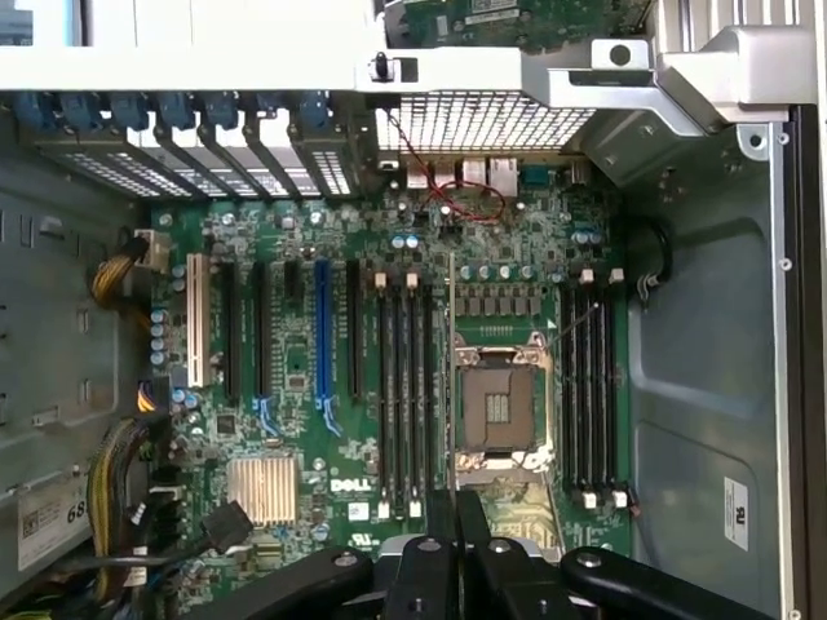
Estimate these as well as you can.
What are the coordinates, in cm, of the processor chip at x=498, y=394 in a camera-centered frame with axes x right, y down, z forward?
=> (5.8, 5.3, 34.6)
